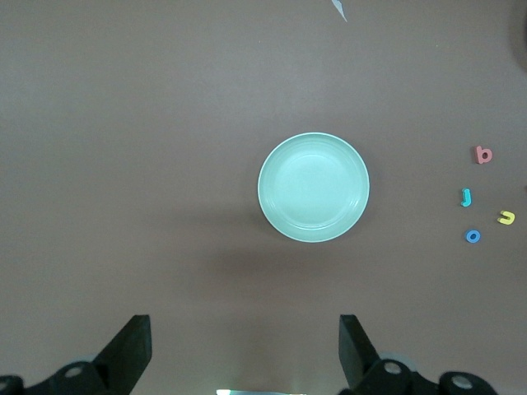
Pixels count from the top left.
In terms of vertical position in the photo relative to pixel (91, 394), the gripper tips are further up.
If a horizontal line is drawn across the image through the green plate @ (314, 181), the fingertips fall below it.
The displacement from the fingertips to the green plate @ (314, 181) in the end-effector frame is 0.10 m to the right, 0.06 m up and 0.43 m forward.
